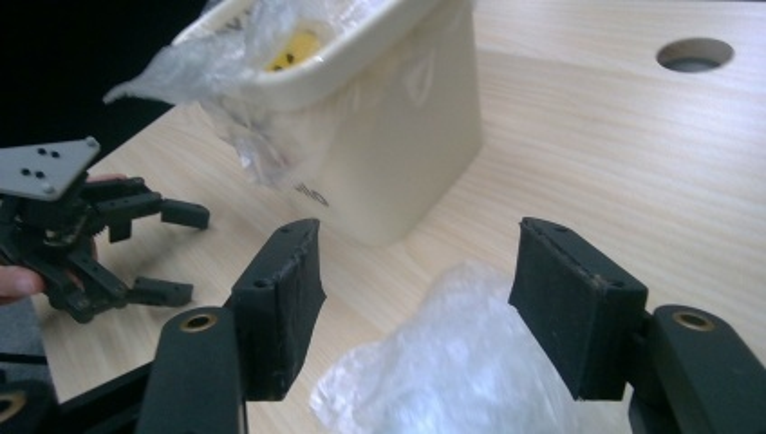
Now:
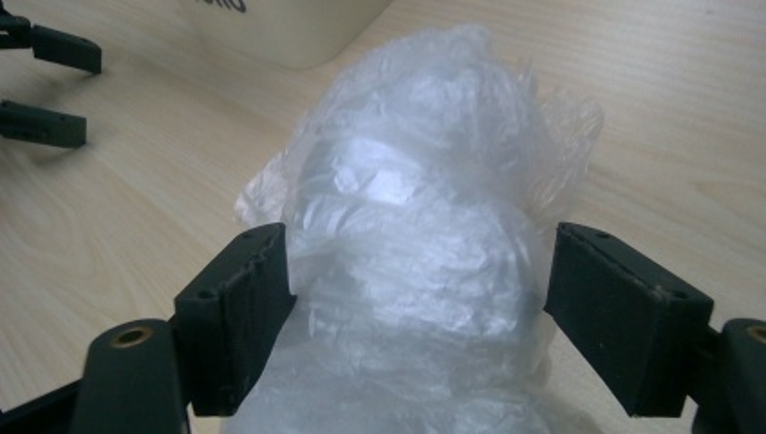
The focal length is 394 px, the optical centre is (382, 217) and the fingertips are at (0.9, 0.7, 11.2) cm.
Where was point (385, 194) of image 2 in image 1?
out of view
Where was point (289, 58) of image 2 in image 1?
[364, 240]
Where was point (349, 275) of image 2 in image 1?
out of view
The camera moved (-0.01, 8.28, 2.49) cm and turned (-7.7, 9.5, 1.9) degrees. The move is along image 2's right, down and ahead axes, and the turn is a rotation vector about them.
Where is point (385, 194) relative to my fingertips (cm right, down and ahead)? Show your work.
Same point in image 1: out of view, so can't triangulate
Depth by eye ≈ 10.4 cm
Right of the camera = (x - centre x) × depth / focal length = (385 - 382) × 10.4 / 394 = 0.1 cm
Down from the camera = (y - centre y) × depth / focal length = (194 - 217) × 10.4 / 394 = -0.6 cm
Offset = (right, down, depth) - fingertips = (0.1, -0.6, 10.4) - (0.9, 0.7, 11.2) = (-0.8, -1.3, -0.8) cm
Is that point where the fingertips would close? maybe
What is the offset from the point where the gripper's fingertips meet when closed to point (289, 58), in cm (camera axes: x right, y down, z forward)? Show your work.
Same point in image 1: (364, 240)
Lens distortion: small
Corrected for the turn = (364, 240) rotated by (7.7, -9.5, -1.9) degrees = (297, 188)
Disparity in y = 188 - 58 = 130 px
Pixels from centre = 188 - 217 = -29 px
Depth = (focal length × move down - pixels from centre × move ahead) / disparity = (394 × 8.28 - (-29) × 2.49) / 130 = (3262.32 - (-72.21)) / 130 = 3334.53 / 130 = 25.7 cm
Right of the camera = (x - centre x) × depth / focal length = (289 - 382) × 25.7 / 394 = -6.1 cm
Down from the camera = (y - centre y) × depth / focal length = (58 - 217) × 25.7 / 394 = -10.4 cm
Offset = (right, down, depth) - fingertips = (-6.1, -10.4, 25.7) - (0.9, 0.7, 11.2) = (-7.0, -11.1, 14.5) cm
Is that point where the fingertips would close? no
